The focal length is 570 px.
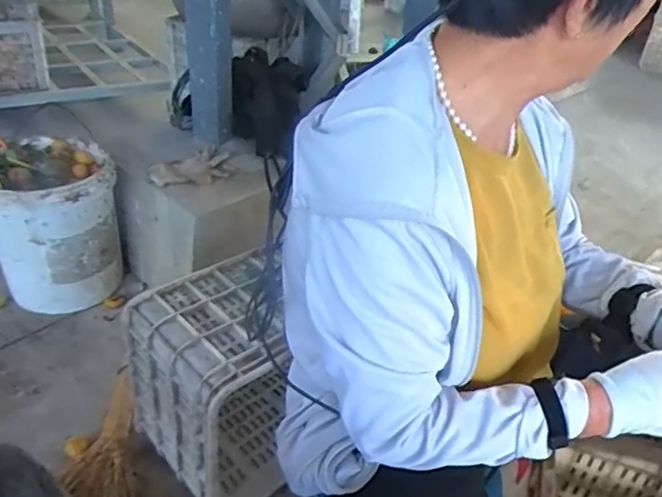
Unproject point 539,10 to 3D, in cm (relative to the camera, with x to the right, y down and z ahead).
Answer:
(18.5, -21.1, 50.0)

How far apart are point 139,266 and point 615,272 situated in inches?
45.90

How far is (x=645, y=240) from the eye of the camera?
2.021m

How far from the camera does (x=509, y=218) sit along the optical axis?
0.617 meters

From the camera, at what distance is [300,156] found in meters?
0.578

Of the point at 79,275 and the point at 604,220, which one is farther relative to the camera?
the point at 604,220

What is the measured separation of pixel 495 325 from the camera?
23.54 inches

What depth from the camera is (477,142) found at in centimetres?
59.0

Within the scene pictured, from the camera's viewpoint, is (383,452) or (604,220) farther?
(604,220)

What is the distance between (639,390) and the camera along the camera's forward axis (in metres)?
0.571

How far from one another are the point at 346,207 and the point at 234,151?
3.097 feet

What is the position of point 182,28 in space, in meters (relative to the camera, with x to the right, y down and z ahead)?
(-0.454, -0.674, 1.748)

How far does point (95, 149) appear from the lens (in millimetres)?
1414

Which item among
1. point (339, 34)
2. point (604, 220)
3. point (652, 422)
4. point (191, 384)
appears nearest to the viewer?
point (652, 422)

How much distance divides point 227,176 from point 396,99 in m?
0.908

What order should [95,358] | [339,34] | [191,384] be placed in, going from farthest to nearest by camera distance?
[339,34], [95,358], [191,384]

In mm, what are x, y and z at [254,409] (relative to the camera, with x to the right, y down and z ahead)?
(-158, 335, 1185)

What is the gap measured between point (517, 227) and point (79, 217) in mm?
1005

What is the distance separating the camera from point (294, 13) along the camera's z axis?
1610 mm

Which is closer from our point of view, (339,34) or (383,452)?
(383,452)

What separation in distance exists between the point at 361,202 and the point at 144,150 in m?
1.254

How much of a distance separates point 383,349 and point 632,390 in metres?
0.261

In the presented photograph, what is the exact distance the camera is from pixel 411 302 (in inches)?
21.23
